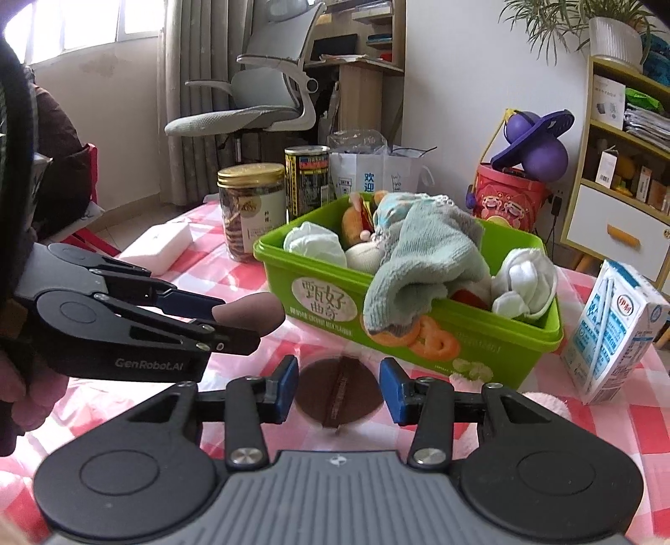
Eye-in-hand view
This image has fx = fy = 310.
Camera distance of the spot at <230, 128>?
915 millimetres.

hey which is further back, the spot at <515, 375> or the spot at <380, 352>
The spot at <380, 352>.

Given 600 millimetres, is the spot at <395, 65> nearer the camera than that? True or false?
False.

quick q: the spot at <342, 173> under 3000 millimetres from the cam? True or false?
True.

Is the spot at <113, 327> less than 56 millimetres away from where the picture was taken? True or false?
False.

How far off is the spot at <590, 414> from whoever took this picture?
177 millimetres.

